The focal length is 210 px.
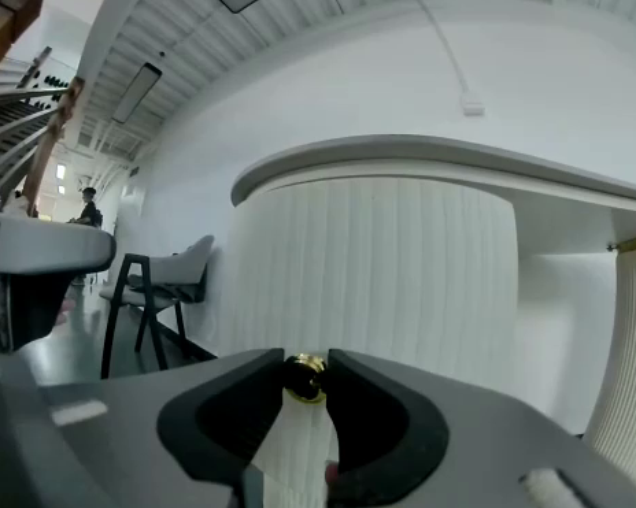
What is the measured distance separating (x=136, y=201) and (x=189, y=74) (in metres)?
1.593

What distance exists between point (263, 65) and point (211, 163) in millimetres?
901

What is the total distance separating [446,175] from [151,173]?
276.9 cm

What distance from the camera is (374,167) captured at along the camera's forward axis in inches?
6.40

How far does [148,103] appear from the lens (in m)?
1.765

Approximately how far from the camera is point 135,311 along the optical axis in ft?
5.394

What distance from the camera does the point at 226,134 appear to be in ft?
4.114

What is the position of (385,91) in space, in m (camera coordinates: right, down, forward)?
(0.316, -0.739, 0.774)

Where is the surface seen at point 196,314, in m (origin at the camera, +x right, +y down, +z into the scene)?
(-0.737, 0.373, 1.127)

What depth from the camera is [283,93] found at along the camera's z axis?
41.87 inches

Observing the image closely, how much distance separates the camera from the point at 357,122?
819 millimetres

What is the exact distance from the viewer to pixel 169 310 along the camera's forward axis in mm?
1296

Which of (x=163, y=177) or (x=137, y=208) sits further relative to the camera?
(x=137, y=208)

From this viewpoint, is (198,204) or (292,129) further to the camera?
(198,204)

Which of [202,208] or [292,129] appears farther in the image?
[202,208]

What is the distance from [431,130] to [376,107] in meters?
0.272

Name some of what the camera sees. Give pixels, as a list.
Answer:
- small gold knob (306,378)

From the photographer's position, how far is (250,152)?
1.101 m
